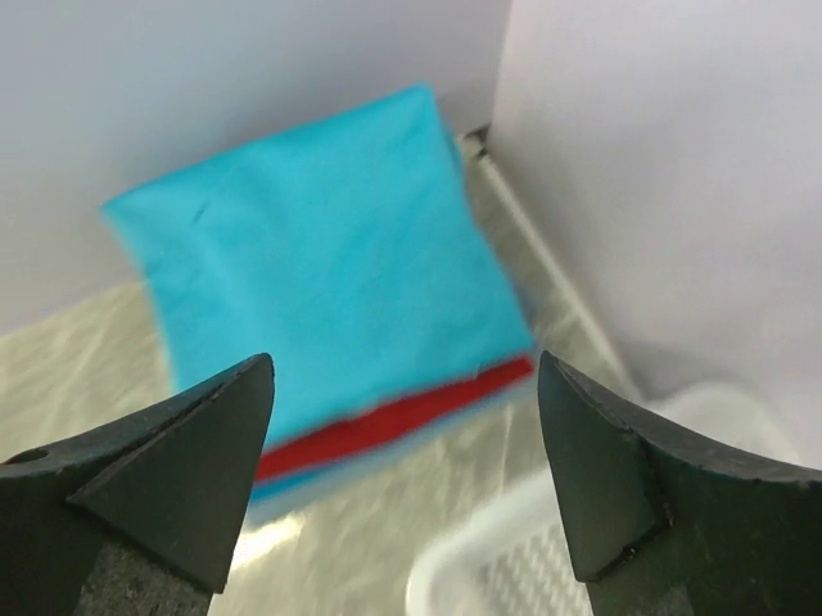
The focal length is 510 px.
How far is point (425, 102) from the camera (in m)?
0.360
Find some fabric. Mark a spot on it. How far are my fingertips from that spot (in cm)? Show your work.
Where the fingertips would meet: pixel (402, 368), depth: about 14.9 cm
Fabric: pixel (321, 247), depth: about 33.4 cm
Ahead = object depth - fingertip depth = 33.4 - 14.9 = 18.5 cm
Right of the fingertips: about -6.0 cm
Down from the fingertips: about -5.7 cm
Total distance = sqrt(ahead^2 + right^2 + down^2) = sqrt(18.5^2 + (-6.0)^2 + (-5.7)^2) = 20.3 cm
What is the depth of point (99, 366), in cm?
44.7
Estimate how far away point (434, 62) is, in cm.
41.6
